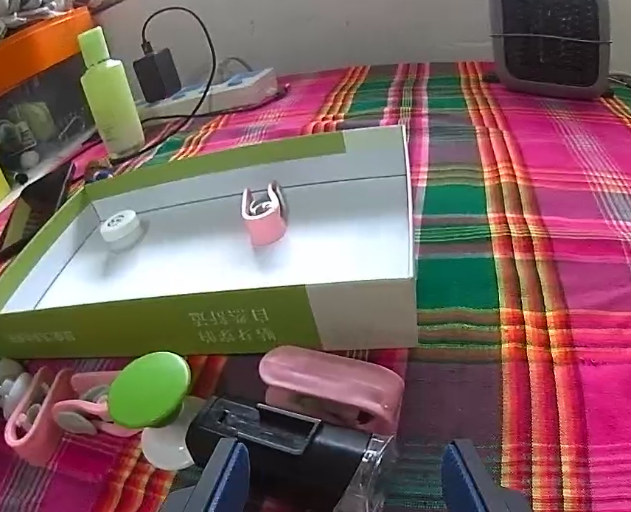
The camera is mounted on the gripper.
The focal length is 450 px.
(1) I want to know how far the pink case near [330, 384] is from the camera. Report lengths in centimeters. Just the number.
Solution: 13.9
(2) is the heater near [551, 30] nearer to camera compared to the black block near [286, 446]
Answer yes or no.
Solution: No.
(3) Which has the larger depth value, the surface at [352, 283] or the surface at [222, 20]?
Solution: surface at [222, 20]
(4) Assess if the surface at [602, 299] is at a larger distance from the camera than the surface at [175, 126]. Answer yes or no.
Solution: No.
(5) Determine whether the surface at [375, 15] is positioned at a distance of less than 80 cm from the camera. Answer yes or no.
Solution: Yes.
